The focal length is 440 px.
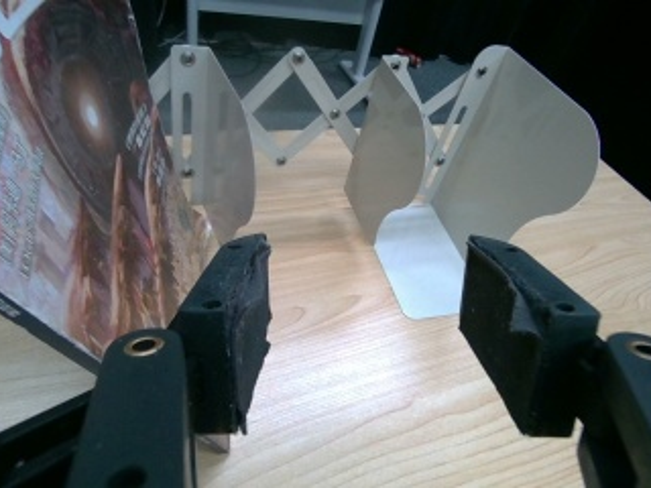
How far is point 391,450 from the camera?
0.937ft

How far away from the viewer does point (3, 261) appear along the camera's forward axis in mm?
114

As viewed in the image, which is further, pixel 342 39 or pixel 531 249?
pixel 342 39

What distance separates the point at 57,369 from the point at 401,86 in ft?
0.958

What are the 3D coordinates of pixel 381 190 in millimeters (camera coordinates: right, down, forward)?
(44, -43, 352)

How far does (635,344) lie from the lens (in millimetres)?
66

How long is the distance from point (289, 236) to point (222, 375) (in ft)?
1.062

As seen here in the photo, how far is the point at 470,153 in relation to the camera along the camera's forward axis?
400mm

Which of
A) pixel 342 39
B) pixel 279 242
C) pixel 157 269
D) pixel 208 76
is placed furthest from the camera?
pixel 342 39

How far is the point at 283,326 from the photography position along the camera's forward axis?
332 mm

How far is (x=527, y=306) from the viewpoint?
7.7 cm

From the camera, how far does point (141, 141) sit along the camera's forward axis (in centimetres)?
26.1

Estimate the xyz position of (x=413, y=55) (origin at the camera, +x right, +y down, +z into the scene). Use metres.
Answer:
(0.472, -1.006, 2.356)

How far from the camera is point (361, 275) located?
38.3 cm

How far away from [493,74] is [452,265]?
0.169 metres

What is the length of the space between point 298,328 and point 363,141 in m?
0.164

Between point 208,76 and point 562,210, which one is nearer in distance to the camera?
point 208,76
